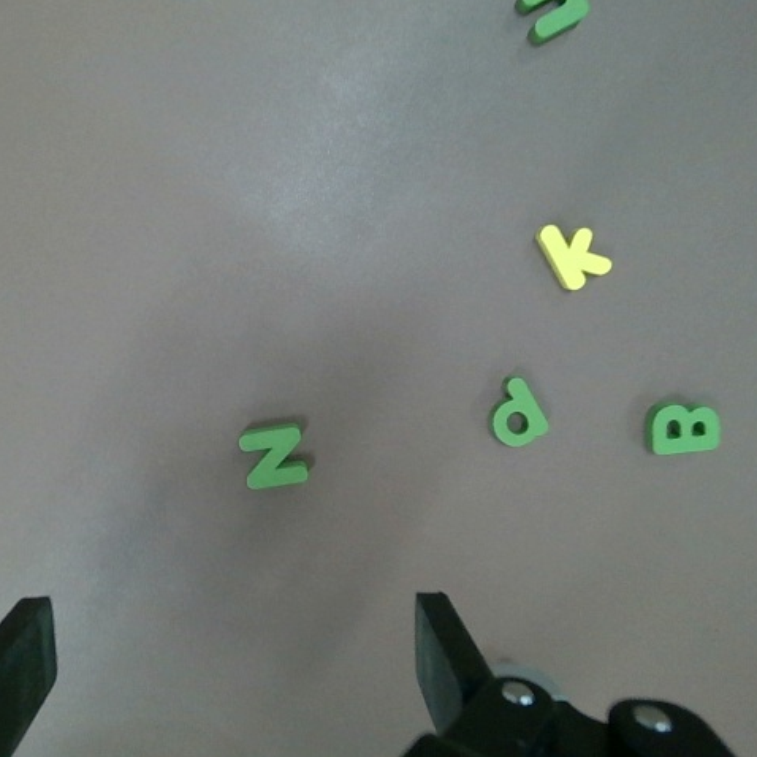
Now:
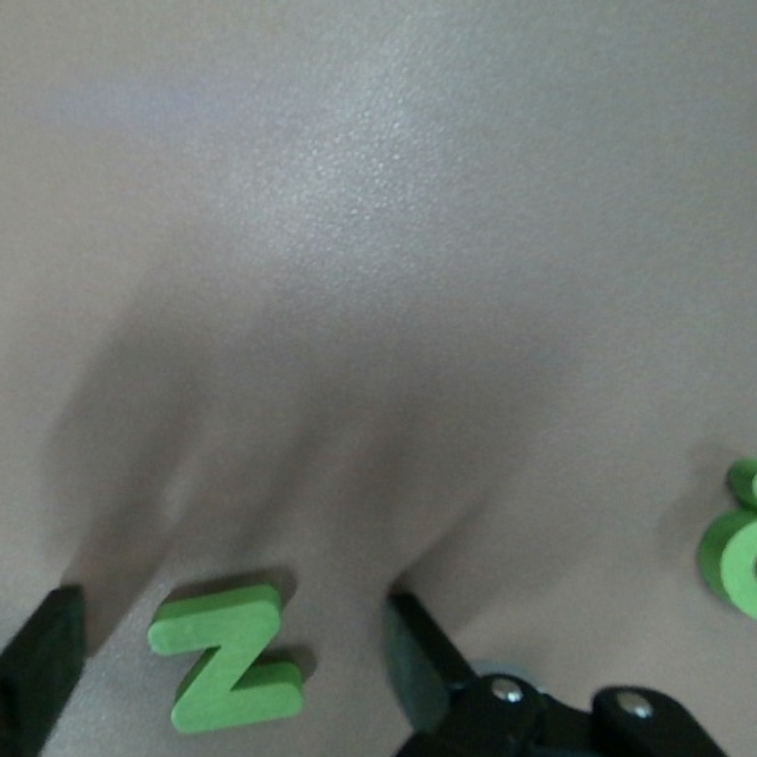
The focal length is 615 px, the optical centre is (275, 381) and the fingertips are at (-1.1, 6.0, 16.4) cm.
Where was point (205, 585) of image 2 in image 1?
[265, 421]
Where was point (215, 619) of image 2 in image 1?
[270, 435]
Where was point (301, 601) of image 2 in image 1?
[309, 431]
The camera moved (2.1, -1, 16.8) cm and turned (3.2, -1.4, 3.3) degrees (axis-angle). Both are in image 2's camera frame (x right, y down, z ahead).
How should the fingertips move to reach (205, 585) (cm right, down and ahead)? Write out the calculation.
Match in image 1: (265, 421)
Lens distortion: small
With the camera's turn undone = (265, 421) rotated by (-3.2, 1.4, -3.3) degrees = (283, 456)
Shift in y = 456 − 585 = -129 px
Pixels from centre = 456 − 381 = 75 px
Depth = (focal length × move down − pixels from centre × move ahead) ÷ shift = (615 × (-1) − 75 × 16.8) ÷ (-129) = (-615 − 1260) ÷ (-129) = -1875 ÷ (-129) = 14.5 cm
Right of the camera = (x − centre x) × depth ÷ focal length = (205 − 275) × 14.5 ÷ 615 = -1.7 cm
Down from the camera = (y − centre y) × depth ÷ focal length = (585 − 381) × 14.5 ÷ 615 = 4.8 cm
Offset = (right, down, depth) − fingertips = (-1.7, 4.8, 14.5) − (-1.1, 6.0, 16.4) = (-0.6, -1.2, -1.9) cm
Between the fingers? maybe
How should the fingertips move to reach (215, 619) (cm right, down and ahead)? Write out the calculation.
Match in image 1: (270, 435)
Lens distortion: small
With the camera's turn undone = (270, 435) rotated by (-3.2, 1.4, -3.3) degrees = (289, 470)
Shift in y = 470 − 619 = -149 px
Pixels from centre = 470 − 381 = 89 px
Depth = (focal length × move down − pixels from centre × move ahead) ÷ shift = (615 × (-1) − 89 × 16.8) ÷ (-149) = (-615 − 1495.2) ÷ (-149) = -2110.2 ÷ (-149) = 14.2 cm
Right of the camera = (x − centre x) × depth ÷ focal length = (215 − 275) × 14.2 ÷ 615 = -1.4 cm
Down from the camera = (y − centre y) × depth ÷ focal length = (619 − 381) × 14.2 ÷ 615 = 5.5 cm
Offset = (right, down, depth) − fingertips = (-1.4, 5.5, 14.2) − (-1.1, 6.0, 16.4) = (-0.3, -0.5, -2.2) cm
Between the fingers? yes
